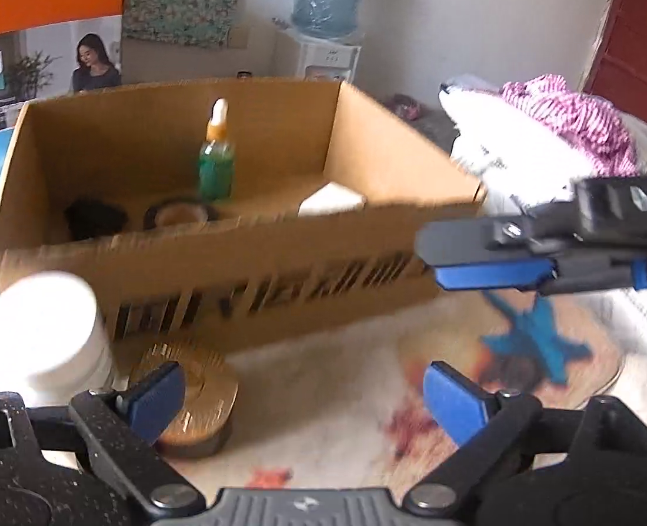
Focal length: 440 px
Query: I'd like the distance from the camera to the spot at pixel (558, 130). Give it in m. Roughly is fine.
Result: 0.58 m
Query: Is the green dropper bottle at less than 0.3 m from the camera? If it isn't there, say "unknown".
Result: No
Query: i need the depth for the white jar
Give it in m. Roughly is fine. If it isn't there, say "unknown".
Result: 0.15 m
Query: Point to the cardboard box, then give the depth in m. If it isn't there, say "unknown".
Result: (242, 275), 0.24 m
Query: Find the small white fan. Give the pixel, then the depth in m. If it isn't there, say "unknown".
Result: unknown
